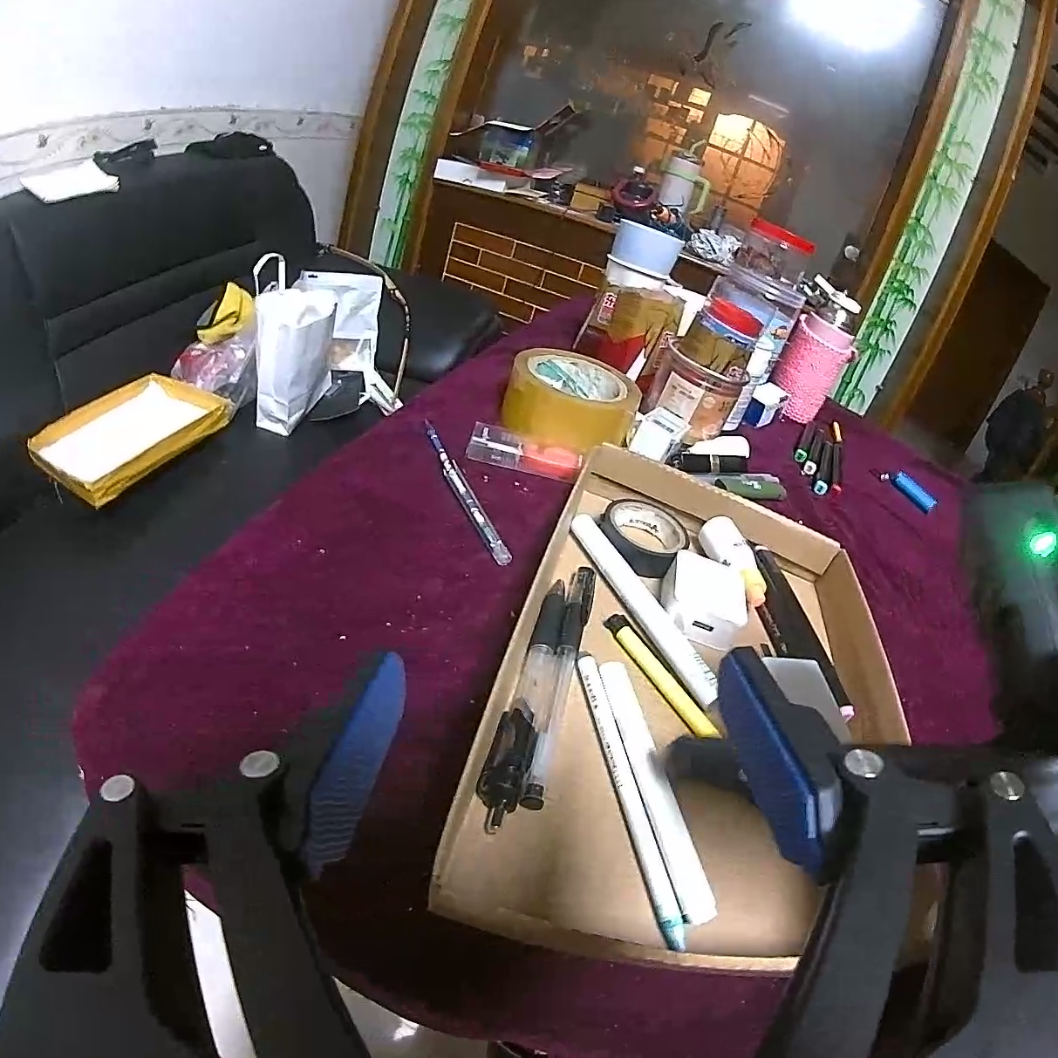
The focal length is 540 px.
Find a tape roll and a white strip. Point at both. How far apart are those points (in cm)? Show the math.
Tape roll: pixel (563, 398), depth ≈ 38.9 cm
White strip: pixel (669, 827), depth ≈ 18.5 cm
Difference across the image ≈ 21.4 cm
Depth difference = 38.9 − 18.5 = 20.4 cm
Total distance = √(difference across the image² + depth difference²) = √(21.4² + 20.4²) = 29.6 cm
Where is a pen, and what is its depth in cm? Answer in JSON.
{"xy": [494, 543], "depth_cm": 30.7}
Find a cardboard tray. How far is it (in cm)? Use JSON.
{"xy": [557, 878], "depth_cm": 16.4}
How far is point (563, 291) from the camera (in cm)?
136.2
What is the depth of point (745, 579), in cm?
32.1
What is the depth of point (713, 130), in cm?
119.0
